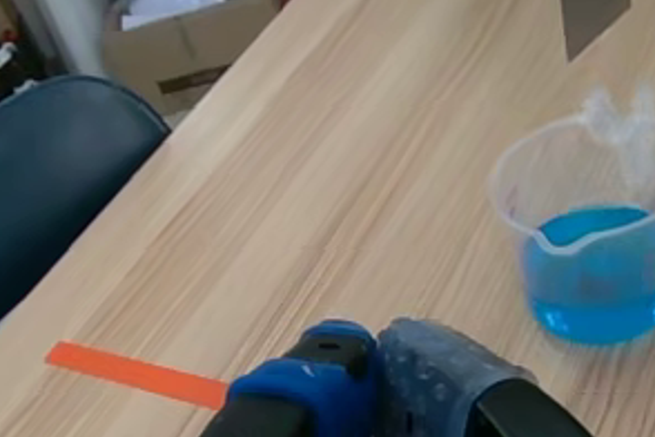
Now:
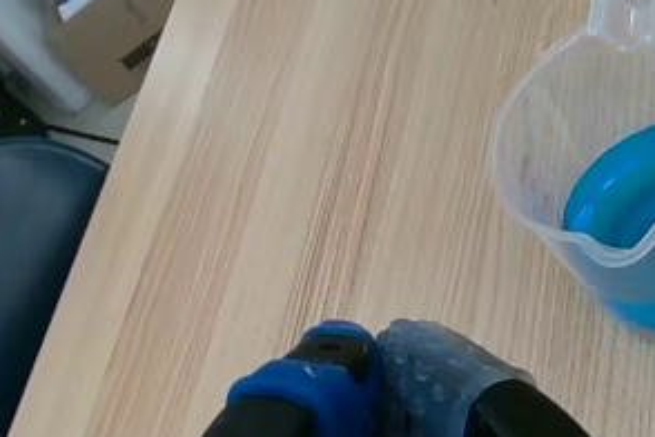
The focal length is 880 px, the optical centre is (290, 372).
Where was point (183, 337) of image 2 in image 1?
[201, 267]
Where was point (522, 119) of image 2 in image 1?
[519, 162]
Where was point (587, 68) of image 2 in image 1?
[571, 145]
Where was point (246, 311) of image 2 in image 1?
[259, 260]
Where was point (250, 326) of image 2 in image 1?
[259, 272]
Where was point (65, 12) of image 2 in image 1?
[126, 23]
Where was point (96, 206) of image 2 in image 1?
[152, 157]
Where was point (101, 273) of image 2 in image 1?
[142, 205]
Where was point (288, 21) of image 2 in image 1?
[355, 72]
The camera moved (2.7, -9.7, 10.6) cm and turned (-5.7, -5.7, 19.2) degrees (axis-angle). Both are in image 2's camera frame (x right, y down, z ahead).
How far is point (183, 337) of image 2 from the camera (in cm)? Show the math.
In image 1: (201, 267)
Lens distortion: small
With the camera's turn undone = (201, 267) rotated by (5.7, 5.7, -19.2) degrees = (242, 201)
Parallax in y = 201 - 337 = -136 px
Pixels from centre = 201 - 372 = -171 px
Depth = (focal length × move down - pixels from centre × move ahead) / parallax = (880 × (-9.7) - (-171) × 10.6) / (-136) = (-8536 - (-1812.6)) / (-136) = -6723.4 / (-136) = 49.4 cm
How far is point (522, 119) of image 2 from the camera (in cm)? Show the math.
In image 1: (519, 162)
Lens distortion: small
With the camera's turn undone = (519, 162) rotated by (5.7, 5.7, -19.2) degrees = (520, -23)
Parallax in y = -23 - 119 = -142 px
Pixels from centre = -23 - 372 = -395 px
Depth = (focal length × move down - pixels from centre × move ahead) / parallax = (880 × (-9.7) - (-395) × 10.6) / (-142) = (-8536 - (-4187)) / (-142) = -4349 / (-142) = 30.6 cm
